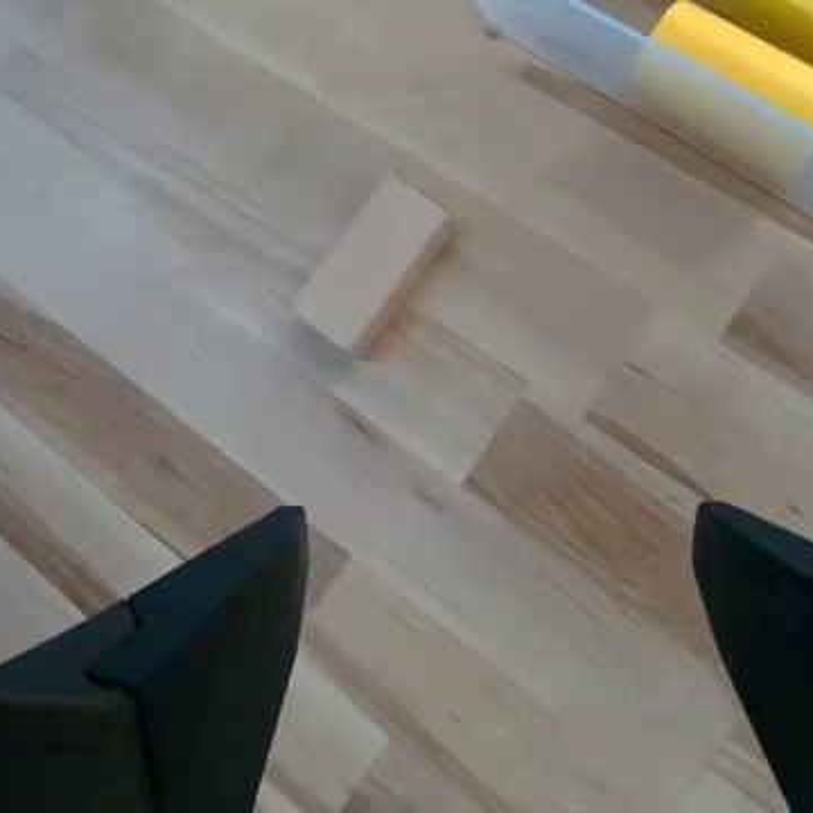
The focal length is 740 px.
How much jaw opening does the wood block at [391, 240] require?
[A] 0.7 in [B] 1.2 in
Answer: B
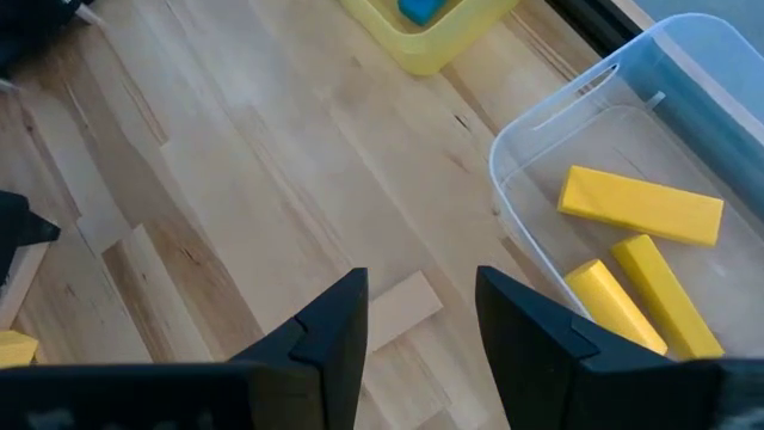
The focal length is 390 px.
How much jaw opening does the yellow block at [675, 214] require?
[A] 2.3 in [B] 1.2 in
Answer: B
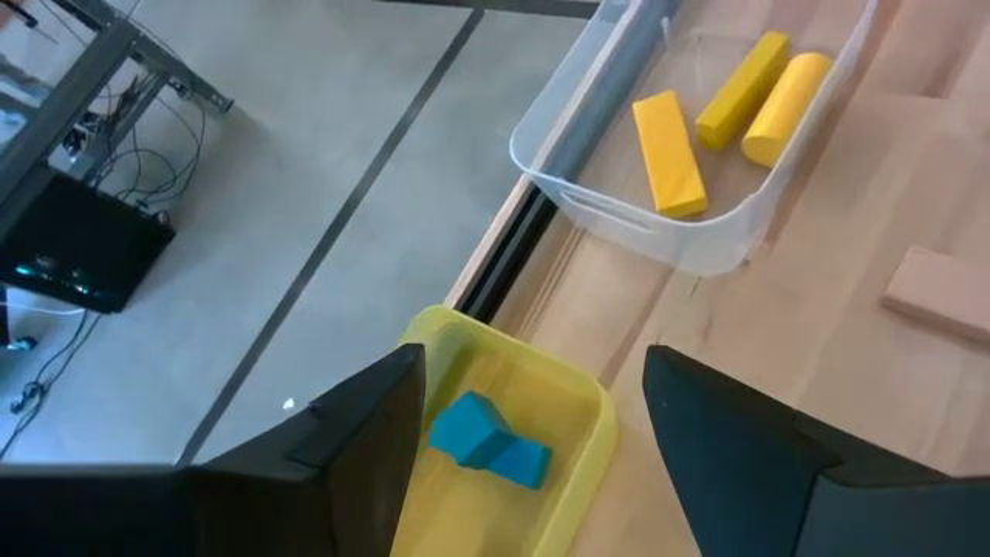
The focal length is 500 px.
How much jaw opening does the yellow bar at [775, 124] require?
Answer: 0.8 in.
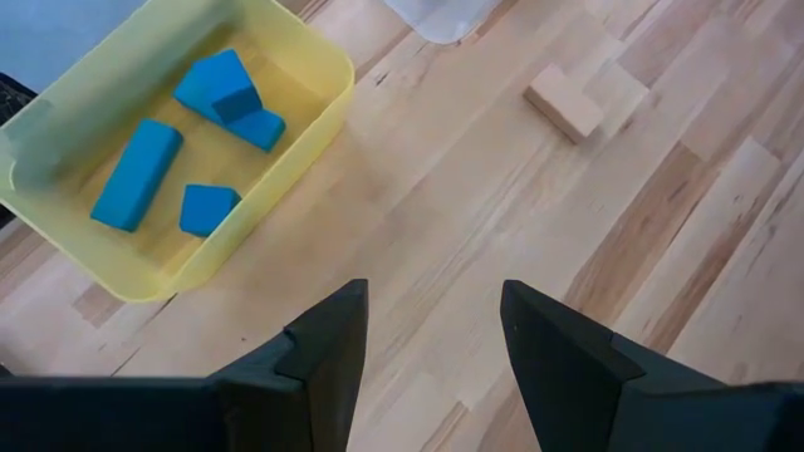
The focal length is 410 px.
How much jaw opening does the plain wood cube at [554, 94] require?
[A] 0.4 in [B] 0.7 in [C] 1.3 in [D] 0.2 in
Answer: C
